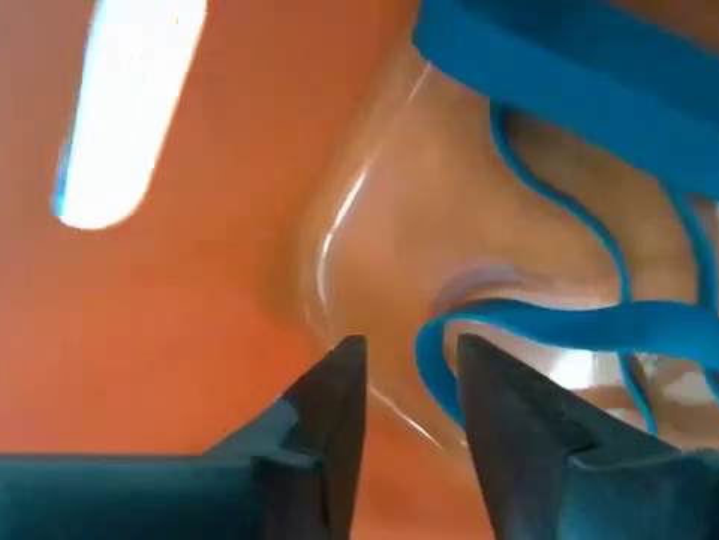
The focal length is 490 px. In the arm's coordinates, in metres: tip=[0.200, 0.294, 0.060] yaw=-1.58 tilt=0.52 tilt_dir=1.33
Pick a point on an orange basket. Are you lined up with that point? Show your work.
Orange basket: at (116, 300)
Going straight down, the gripper lands at: (482, 302)
Error right in the image ≈ -0.080 m
Error up in the image ≈ 0.008 m
Image right, in the arm's axes = (cos(yaw), sin(yaw)) = (cos(-1.58), sin(-1.58)) = (-0.009, -1.000)
Image up, in the arm's axes = (-sin(yaw), cos(yaw)) = (1.000, -0.009)
Move = error right × image right + error up × image up = -0.080 × (-0.009, -1.000) + 0.008 × (1.000, -0.009) = (0.009, 0.080) m
New position = tip + move = (0.200, 0.294) + (0.009, 0.080) = (0.209, 0.374) m
Length of the move = √(0.009² + 0.080²) = 0.081 m
Lined up (within 0.02 m)? 0.081 ≥ 0.02, so no
